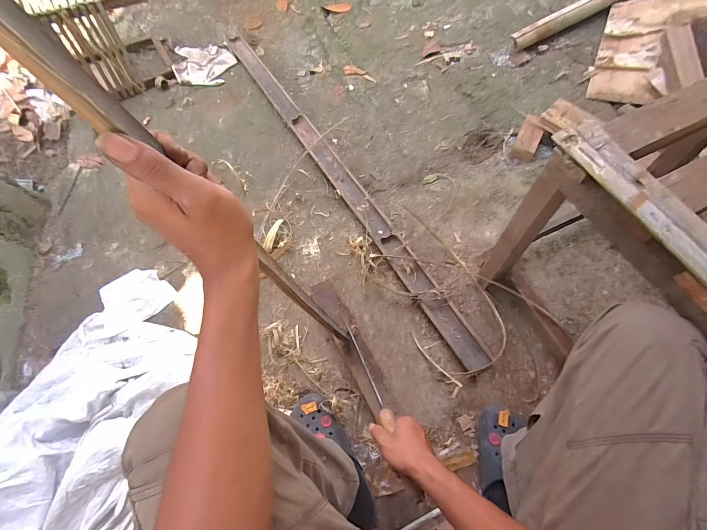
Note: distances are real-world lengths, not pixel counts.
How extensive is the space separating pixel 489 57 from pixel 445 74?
17.8 cm

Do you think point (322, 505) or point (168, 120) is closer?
point (322, 505)

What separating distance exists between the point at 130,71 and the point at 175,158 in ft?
4.29

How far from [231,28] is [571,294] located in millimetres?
1561

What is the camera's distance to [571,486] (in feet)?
1.21

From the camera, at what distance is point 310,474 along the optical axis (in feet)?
1.40

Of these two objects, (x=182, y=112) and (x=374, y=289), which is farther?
(x=182, y=112)

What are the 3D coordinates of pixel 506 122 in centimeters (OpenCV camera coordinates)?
(49.3, -45.7, 110.5)

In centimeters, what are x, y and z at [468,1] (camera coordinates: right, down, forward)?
(47.1, -107.6, 140.3)

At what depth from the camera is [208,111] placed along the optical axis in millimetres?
1193

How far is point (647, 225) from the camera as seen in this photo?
0.40 meters

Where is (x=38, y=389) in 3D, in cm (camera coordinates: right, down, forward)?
(-65.6, 26.0, 71.6)

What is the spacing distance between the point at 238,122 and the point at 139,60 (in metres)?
0.59

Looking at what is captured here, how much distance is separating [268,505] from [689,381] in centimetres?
42.2

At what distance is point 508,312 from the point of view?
2.670ft

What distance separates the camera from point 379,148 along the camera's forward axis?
3.506ft

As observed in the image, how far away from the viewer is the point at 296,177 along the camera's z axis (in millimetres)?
1024

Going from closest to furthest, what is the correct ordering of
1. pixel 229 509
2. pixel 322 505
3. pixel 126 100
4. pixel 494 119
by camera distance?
1. pixel 229 509
2. pixel 322 505
3. pixel 494 119
4. pixel 126 100

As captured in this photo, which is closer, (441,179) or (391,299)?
(391,299)

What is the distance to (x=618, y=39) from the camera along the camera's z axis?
47.17 inches

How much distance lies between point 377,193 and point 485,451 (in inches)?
26.84

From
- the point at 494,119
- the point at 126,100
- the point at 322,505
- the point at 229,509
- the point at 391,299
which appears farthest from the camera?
the point at 126,100

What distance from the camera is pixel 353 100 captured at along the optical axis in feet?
3.81
